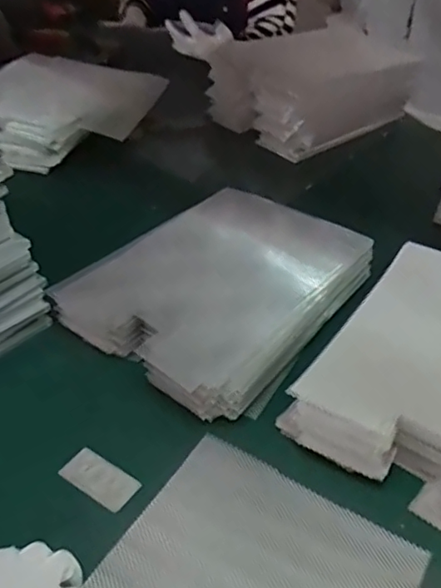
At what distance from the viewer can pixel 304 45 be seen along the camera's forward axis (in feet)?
4.46

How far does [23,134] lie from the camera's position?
1011 mm

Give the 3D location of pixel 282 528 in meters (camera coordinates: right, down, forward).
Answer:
(0.058, 0.220, 0.531)

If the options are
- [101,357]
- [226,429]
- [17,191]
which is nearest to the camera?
[226,429]

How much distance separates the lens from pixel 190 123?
1.24 meters

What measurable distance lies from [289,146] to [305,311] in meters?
0.48

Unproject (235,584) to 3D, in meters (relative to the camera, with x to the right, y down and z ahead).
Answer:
(0.014, 0.256, 0.495)

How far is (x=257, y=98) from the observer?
1127 millimetres

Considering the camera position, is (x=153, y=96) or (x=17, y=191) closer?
(x=17, y=191)

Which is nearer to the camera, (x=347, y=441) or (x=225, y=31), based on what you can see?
(x=347, y=441)

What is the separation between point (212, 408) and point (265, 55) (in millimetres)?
969

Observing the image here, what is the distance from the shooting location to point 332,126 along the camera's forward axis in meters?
1.18

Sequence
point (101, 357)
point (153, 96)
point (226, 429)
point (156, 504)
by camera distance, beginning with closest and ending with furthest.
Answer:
point (156, 504) < point (226, 429) < point (101, 357) < point (153, 96)

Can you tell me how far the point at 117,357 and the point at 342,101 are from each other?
748 millimetres

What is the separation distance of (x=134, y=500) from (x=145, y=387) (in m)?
0.15

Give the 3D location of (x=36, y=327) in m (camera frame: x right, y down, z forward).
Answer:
(-0.232, 0.042, 0.731)

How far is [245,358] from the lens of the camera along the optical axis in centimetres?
62.8

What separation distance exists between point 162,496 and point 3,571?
0.17m

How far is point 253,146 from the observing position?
53.87 inches

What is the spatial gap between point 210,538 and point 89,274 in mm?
355

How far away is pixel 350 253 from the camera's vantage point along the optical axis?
0.78 metres

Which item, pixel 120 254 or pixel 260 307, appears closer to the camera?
pixel 260 307

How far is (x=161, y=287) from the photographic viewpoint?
73.0 cm
